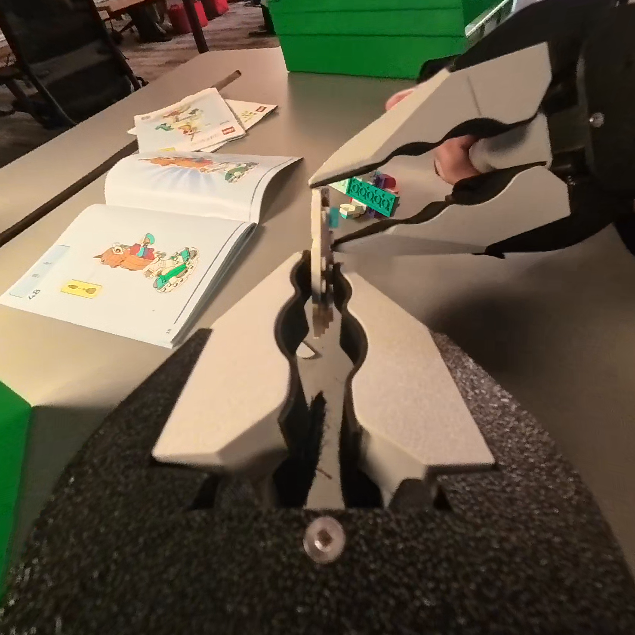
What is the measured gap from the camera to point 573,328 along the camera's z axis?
0.631 ft

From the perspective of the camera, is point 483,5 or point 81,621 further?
point 483,5

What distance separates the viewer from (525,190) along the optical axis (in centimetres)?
13.9

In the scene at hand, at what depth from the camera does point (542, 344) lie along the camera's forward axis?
189mm

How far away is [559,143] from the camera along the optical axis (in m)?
0.15

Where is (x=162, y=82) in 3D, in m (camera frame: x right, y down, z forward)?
(-0.274, -0.419, 0.596)

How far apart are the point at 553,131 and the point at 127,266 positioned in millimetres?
284

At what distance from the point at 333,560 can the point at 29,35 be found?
88.12 inches

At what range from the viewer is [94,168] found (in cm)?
41.0

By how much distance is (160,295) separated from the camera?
24.9 cm

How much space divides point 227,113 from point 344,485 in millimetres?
465

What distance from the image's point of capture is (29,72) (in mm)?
1485

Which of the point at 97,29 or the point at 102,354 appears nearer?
the point at 102,354

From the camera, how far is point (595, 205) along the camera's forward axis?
0.15m

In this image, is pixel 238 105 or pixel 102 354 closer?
pixel 102 354

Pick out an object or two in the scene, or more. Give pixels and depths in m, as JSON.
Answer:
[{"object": "round tan studded plate", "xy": [319, 243], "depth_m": 0.119}]

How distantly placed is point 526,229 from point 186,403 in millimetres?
146

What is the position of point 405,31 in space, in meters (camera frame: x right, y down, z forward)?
(0.108, -0.352, 0.404)
